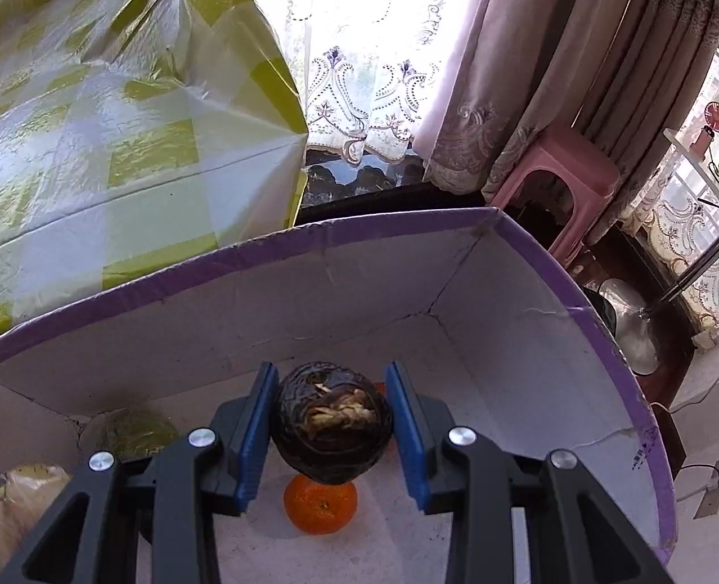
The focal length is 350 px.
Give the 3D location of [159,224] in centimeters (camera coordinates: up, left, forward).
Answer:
(3.2, 9.3, 14.1)

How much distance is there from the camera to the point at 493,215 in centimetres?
18.1

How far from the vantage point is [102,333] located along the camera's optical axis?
123 mm

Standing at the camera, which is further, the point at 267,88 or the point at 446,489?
the point at 267,88

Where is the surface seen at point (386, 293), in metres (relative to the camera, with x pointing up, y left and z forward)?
(-0.001, -0.017, 0.218)

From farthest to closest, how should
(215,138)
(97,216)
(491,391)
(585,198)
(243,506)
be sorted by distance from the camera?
(585,198), (491,391), (215,138), (97,216), (243,506)

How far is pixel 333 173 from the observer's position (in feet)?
3.595

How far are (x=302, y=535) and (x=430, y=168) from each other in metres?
1.083

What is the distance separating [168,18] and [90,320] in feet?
0.867

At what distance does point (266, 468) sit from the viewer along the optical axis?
0.190 m

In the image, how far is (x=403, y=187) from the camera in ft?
3.701

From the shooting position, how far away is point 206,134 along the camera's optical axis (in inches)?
7.09

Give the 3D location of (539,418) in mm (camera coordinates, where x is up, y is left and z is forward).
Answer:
(-84, -121, 199)

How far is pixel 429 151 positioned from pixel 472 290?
93.3 cm

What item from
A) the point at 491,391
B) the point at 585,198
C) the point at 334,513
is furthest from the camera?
the point at 585,198

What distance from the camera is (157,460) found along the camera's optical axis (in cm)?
6.5

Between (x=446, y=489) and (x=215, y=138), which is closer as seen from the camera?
(x=446, y=489)

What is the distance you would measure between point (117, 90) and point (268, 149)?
0.619 feet

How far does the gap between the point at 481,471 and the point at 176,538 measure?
0.211 feet

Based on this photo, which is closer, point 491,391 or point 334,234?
point 334,234

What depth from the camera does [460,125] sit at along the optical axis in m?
0.884

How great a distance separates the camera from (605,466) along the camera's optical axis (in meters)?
0.152

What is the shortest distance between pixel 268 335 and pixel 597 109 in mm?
1389
